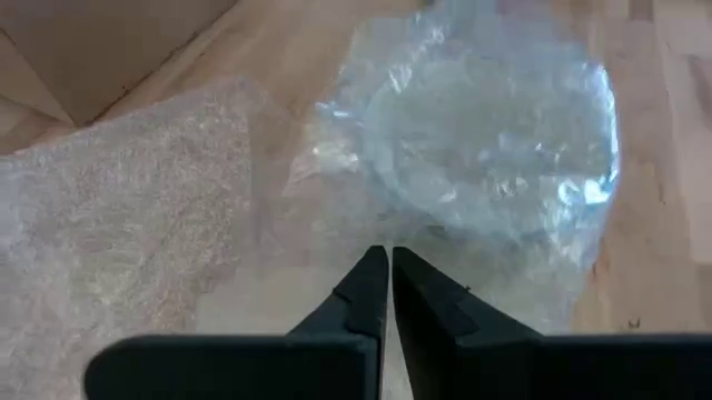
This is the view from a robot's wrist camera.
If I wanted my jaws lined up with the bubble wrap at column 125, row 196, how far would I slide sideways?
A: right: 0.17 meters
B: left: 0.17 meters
B
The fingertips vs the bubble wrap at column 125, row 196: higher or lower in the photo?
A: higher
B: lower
B
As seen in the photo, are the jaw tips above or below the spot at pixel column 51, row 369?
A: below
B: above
B
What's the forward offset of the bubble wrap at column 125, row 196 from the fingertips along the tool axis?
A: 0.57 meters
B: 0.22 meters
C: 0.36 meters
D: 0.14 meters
D
